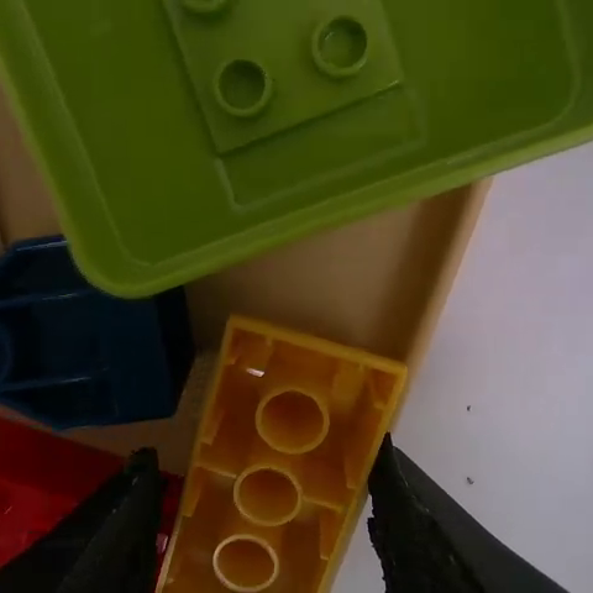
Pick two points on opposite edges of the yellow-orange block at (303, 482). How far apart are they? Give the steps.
True size ≈ 3.3 cm
Edges: (194, 452), (363, 499)
Apparent size = sqrt((363 - 194)^2 + (499 - 452)^2) = 175 px
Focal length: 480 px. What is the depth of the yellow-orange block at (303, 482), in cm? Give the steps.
Depth = focal length * true size / apparent size = 480 * 3.3 / 175 = 9.1 cm
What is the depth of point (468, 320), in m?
0.104
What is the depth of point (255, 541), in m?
0.093
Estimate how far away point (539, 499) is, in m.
0.111
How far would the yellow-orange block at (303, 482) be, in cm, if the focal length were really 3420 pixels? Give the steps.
Depth = focal length * true size / apparent size = 3420 * 3.3 / 175 = 64.5 cm
